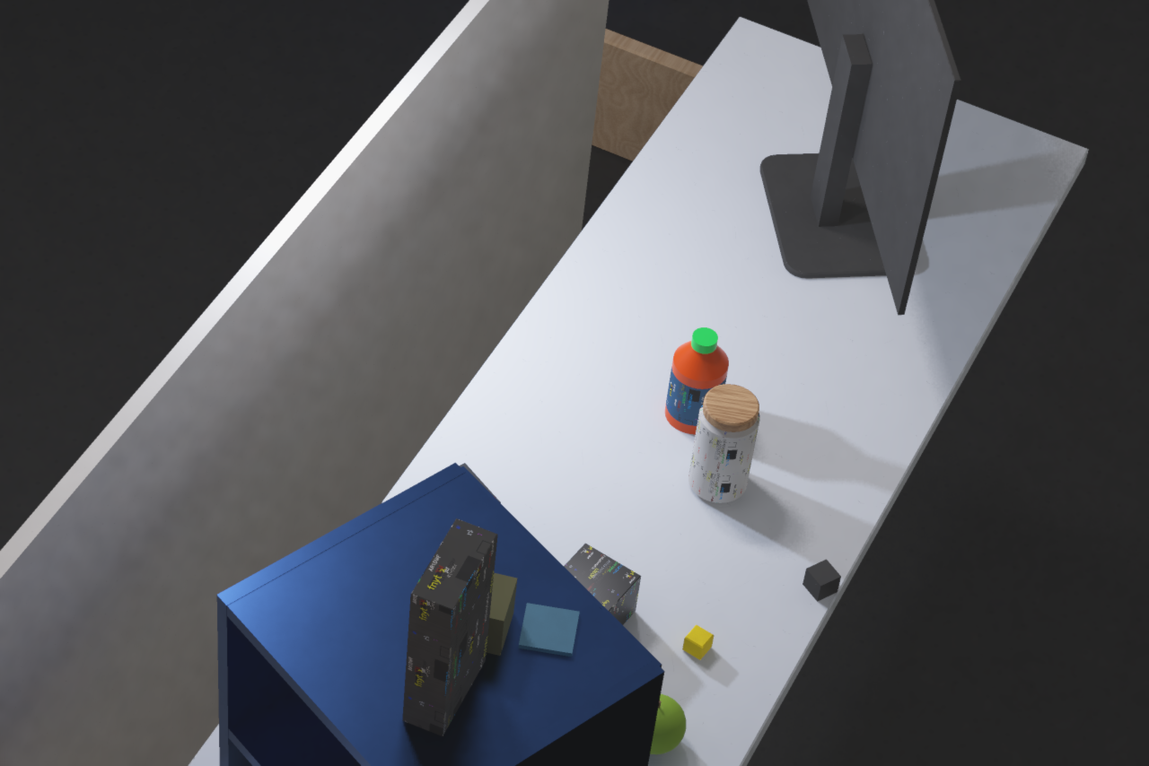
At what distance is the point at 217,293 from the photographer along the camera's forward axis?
4.687m

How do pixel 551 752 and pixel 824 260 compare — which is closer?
pixel 551 752

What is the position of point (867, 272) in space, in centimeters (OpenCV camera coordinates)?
(36.5, -13.8, 351.8)

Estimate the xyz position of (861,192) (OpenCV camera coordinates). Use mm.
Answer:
(367, -244, 3615)

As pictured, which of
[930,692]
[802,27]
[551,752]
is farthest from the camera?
[802,27]

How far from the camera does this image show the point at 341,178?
3.263 meters

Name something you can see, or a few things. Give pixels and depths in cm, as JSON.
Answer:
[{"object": "block", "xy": [821, 580], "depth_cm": 315.0}, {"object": "box", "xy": [449, 626], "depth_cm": 239.4}]

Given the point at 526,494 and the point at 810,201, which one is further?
the point at 810,201

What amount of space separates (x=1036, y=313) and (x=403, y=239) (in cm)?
162.0

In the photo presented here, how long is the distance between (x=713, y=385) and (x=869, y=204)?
1.085 feet

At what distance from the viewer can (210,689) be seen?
11.598 feet

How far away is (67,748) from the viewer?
3.167 metres

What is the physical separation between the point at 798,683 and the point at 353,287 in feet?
3.773

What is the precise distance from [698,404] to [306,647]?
844 millimetres

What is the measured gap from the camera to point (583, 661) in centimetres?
258.0

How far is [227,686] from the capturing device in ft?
8.792

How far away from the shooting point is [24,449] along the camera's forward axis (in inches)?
174.12

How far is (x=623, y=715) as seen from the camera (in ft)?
8.464
